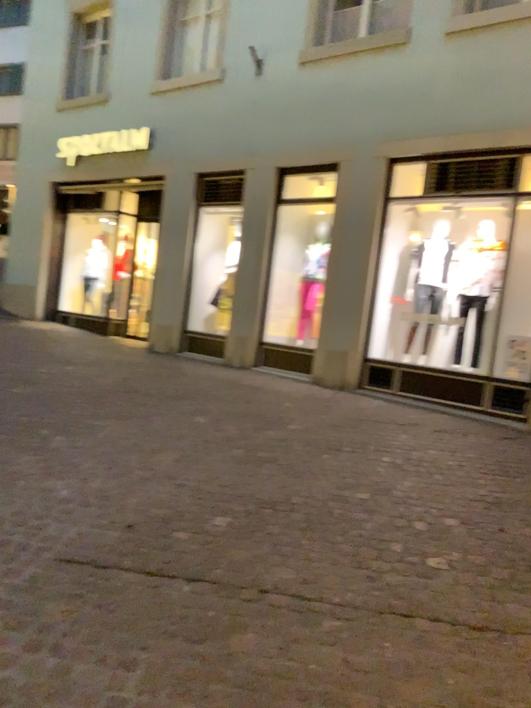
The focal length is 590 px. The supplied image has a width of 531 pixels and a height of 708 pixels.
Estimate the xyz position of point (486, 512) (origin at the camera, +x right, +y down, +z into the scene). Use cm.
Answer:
(133, 99, 355)

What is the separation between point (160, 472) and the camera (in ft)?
12.4

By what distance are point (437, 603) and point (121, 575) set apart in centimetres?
139

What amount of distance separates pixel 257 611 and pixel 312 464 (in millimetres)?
1786

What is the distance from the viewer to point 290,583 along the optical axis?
2652mm

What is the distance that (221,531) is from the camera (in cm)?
308

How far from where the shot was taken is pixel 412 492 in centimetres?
376

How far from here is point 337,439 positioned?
477 cm

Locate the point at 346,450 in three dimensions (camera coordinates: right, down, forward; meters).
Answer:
(0.62, 0.79, 4.49)

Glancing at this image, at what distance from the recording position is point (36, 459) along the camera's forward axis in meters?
3.82

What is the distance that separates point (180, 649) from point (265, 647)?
0.32 metres

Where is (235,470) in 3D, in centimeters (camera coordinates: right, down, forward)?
(-20, 83, 395)

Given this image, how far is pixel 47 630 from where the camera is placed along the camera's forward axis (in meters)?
2.20

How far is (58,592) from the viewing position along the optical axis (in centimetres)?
245

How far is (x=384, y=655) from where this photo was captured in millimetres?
2203

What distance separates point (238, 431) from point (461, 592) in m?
2.45

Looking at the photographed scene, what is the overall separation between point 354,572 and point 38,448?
2331 mm
